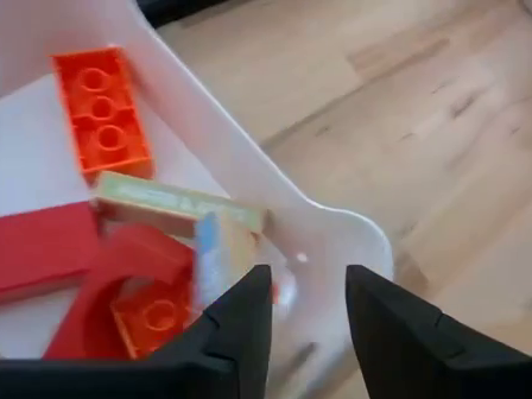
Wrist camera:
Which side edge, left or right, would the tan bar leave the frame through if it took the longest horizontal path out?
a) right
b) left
a)

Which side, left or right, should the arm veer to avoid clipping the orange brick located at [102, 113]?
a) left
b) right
b)

